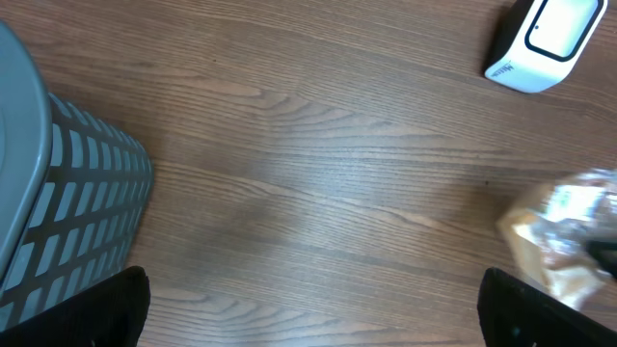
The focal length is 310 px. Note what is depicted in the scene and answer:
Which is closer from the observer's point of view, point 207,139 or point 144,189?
point 144,189

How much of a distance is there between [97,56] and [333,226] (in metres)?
0.385

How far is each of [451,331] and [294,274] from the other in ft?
0.797

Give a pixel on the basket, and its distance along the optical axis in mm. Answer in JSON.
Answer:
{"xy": [58, 193], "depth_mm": 194}

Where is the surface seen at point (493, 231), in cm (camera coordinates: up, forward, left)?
(-8.4, 45.5, -26.7)

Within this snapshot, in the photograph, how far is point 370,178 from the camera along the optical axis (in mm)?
438

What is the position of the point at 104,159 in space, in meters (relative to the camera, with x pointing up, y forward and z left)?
(0.012, 0.250, 0.166)

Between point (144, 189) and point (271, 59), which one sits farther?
point (271, 59)

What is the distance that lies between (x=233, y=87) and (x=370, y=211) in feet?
0.831

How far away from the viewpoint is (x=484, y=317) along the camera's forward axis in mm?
87

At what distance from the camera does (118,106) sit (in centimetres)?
40.7

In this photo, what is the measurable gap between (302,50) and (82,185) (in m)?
0.316

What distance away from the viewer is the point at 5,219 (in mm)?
145

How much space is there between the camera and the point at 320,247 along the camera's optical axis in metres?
0.430

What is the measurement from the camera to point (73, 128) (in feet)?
0.675

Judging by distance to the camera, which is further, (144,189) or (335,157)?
(335,157)

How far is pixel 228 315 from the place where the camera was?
41.6 cm

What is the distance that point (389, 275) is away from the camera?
439 millimetres
